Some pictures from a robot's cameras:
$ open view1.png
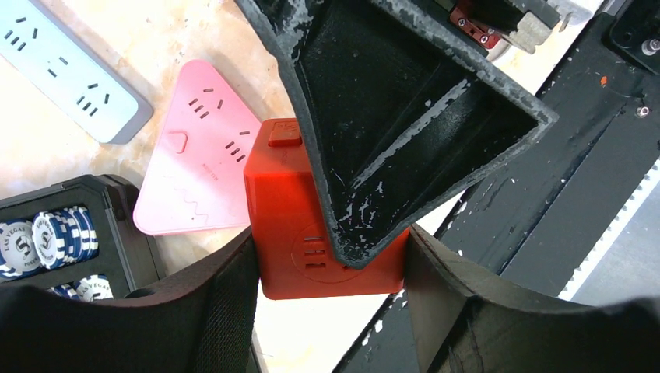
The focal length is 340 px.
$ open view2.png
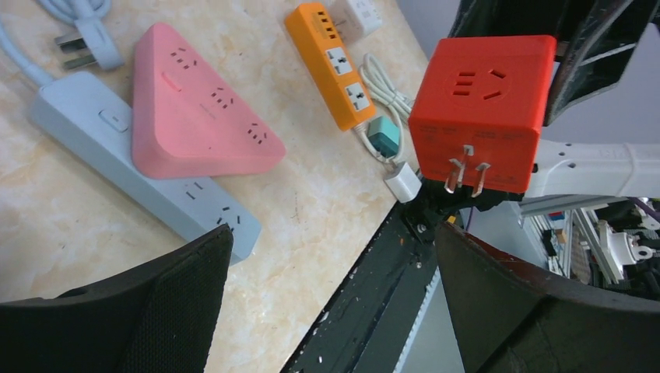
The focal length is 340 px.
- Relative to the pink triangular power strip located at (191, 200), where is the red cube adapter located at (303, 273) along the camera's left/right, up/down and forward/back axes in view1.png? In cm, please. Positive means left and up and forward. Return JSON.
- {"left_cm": -9.2, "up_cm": -2.4, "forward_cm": -11.4}
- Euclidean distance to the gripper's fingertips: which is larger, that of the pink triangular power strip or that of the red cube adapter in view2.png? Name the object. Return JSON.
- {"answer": "pink triangular power strip"}
